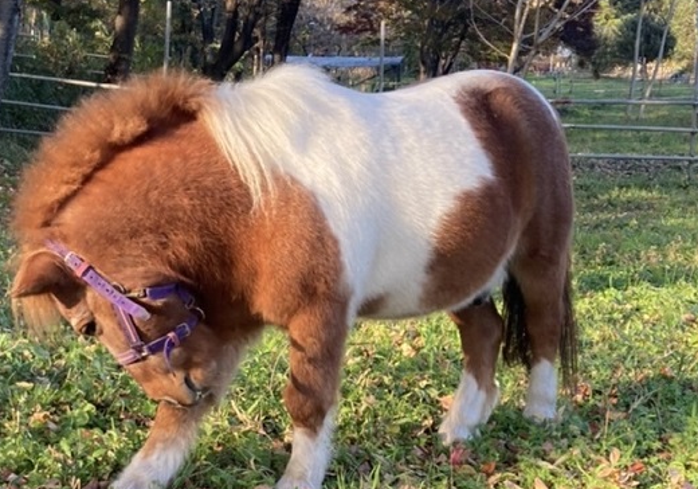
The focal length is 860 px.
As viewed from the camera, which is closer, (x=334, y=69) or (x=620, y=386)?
(x=620, y=386)

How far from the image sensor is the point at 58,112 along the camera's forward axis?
1458 cm

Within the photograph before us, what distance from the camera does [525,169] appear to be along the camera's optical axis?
154 inches

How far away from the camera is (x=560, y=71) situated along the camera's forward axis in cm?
5096

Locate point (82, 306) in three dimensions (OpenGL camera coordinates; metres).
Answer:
(-0.89, -0.21, -2.81)

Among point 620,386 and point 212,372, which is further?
point 620,386

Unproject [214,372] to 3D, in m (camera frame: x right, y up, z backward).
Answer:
(-0.48, -0.46, -3.05)

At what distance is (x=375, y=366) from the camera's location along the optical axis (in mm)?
4527

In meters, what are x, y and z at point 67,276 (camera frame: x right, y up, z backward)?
(-0.90, -0.10, -2.71)

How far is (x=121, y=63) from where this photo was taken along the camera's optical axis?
48.1 ft

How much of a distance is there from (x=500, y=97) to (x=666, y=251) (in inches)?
175

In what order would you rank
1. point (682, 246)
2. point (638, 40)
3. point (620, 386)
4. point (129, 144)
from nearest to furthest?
point (129, 144)
point (620, 386)
point (682, 246)
point (638, 40)

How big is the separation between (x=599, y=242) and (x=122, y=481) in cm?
605

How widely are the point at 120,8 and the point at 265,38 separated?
16.9ft

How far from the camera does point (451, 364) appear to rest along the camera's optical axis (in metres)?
4.67

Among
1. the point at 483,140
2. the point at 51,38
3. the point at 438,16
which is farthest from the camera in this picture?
the point at 438,16

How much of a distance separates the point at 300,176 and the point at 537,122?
1473mm

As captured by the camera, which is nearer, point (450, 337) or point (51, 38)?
point (450, 337)

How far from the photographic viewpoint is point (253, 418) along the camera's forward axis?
3.68 meters

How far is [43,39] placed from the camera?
53.2ft

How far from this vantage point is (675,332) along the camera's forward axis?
5.41 metres

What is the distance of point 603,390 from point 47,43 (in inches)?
562

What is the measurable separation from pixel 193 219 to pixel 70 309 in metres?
0.51
